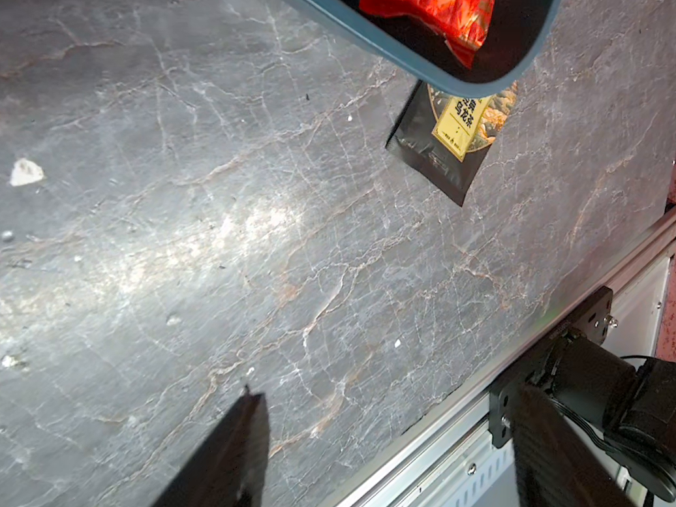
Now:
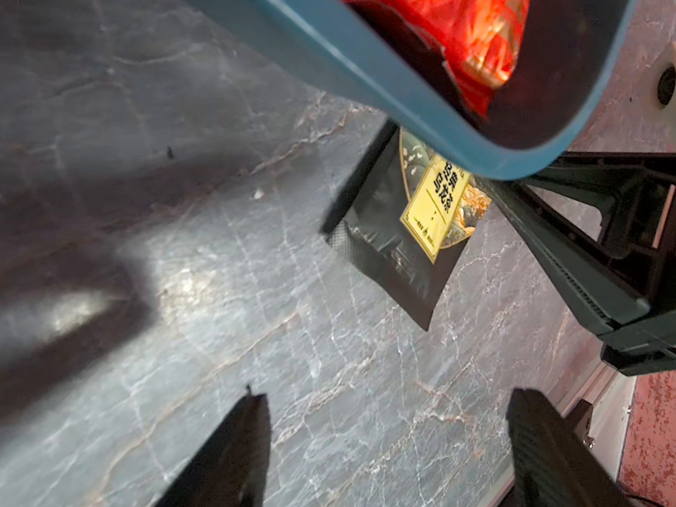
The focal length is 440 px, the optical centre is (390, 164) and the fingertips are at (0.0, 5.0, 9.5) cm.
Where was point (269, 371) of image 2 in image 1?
[360, 220]
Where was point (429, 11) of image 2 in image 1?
[437, 13]
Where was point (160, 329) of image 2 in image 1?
[307, 189]
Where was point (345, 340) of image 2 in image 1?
[403, 209]
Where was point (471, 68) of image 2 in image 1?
[462, 41]
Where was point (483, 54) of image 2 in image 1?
[467, 33]
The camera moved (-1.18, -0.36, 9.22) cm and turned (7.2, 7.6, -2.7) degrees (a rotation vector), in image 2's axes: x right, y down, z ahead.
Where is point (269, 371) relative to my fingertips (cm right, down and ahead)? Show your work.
Same point in image 1: (360, 220)
Lens distortion: small, but non-square pixels can throw off triangulation
Depth: about 13.6 cm
Right of the camera: about -3.8 cm
Down from the camera: about 6.0 cm
From the fingertips = (right, down, depth) - fingertips = (-3.8, 6.0, 13.6) - (0.0, 5.0, 9.5) = (-3.8, 1.0, 4.1) cm
Is that point where the fingertips would close? no
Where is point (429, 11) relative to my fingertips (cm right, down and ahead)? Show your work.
Same point in image 1: (437, 13)
Lens distortion: small, but non-square pixels can throw off triangulation
Depth: about 9.1 cm
Right of the camera: about 0.8 cm
Down from the camera: about -3.0 cm
From the fingertips = (right, down, depth) - fingertips = (0.8, -3.0, 9.1) - (0.0, 5.0, 9.5) = (0.8, -8.0, -0.4) cm
Is that point where the fingertips would close? no
